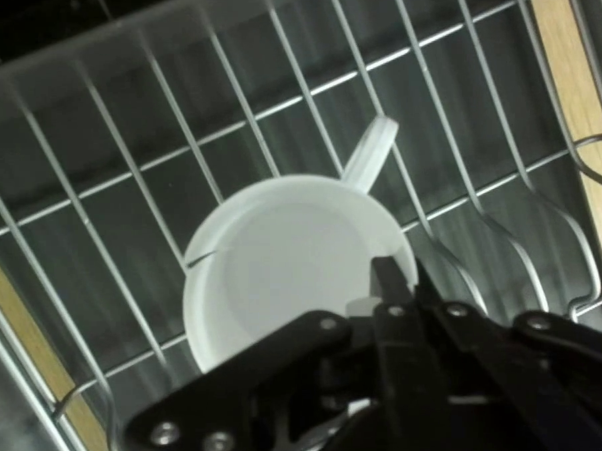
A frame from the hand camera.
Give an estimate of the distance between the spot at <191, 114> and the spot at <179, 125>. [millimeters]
The real-world distance between the spot at <191, 114> and the spot at <179, 125> is approximately 8 millimeters.
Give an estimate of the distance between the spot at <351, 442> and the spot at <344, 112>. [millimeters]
The real-world distance between the spot at <351, 442> and the spot at <344, 112> is approximately 201 millimeters.
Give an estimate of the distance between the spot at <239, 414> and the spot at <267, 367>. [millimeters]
The real-world distance between the spot at <239, 414> and the spot at <267, 367> is approximately 14 millimeters.
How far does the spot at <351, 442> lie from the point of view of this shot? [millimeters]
The range from the camera to the spot at <351, 442> is 85 millimeters.
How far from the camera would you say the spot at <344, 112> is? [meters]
In this image, the depth of the spot at <344, 112> is roughly 0.260 meters.
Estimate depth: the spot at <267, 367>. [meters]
Seen from the camera, the spot at <267, 367> lies at a depth of 0.102 meters.
